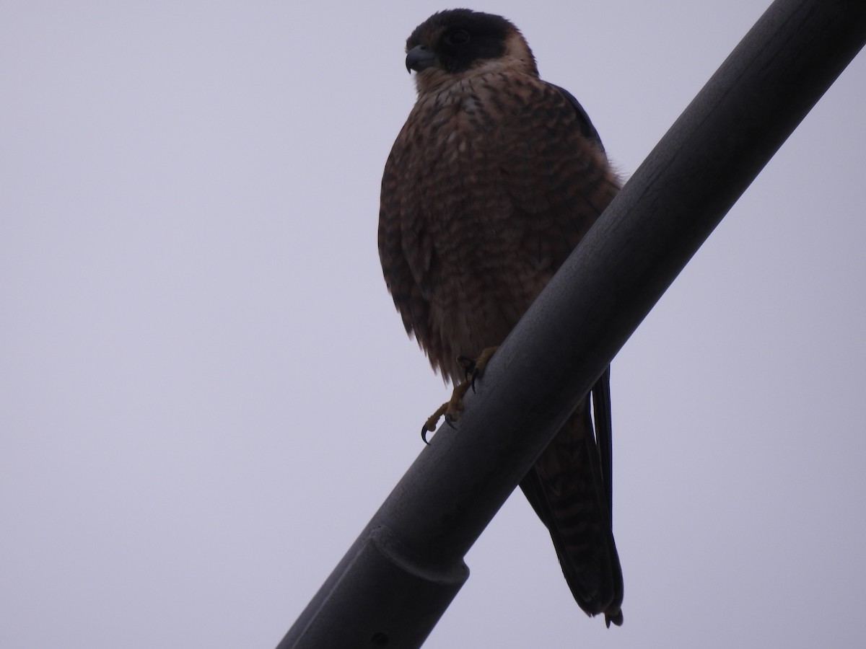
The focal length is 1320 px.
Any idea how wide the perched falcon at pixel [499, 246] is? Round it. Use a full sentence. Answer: The perched falcon at pixel [499, 246] is roughly 11 cm across.
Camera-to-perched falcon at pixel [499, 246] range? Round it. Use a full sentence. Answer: From the viewpoint of this photo, the perched falcon at pixel [499, 246] is 60 cm away.
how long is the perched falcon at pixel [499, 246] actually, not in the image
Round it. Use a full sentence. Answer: End to end, the perched falcon at pixel [499, 246] spans about 29 cm.
